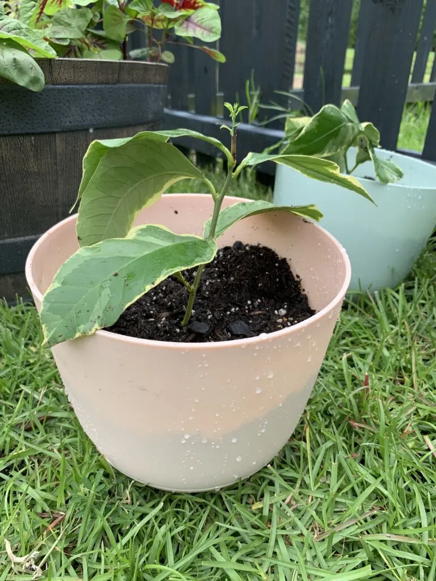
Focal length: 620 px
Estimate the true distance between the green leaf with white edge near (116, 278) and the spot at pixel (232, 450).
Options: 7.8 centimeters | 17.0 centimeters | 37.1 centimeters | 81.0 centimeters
17.0 centimeters

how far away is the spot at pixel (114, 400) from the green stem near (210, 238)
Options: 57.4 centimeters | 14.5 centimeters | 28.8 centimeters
14.5 centimeters

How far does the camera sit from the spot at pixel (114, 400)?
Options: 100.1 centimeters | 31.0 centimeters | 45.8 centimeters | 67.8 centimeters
45.8 centimeters

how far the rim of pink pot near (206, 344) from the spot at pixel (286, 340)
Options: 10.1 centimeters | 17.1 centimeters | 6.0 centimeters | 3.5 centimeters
6.0 centimeters

